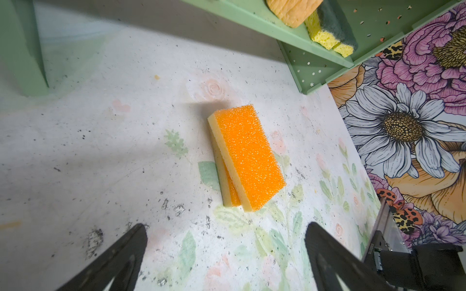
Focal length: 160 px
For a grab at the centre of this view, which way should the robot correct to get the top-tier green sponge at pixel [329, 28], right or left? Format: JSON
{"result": "right"}
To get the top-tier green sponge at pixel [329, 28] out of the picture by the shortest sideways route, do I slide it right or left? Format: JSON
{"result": "right"}
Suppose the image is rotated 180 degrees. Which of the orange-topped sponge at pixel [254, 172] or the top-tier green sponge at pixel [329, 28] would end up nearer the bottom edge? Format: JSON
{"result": "the top-tier green sponge"}
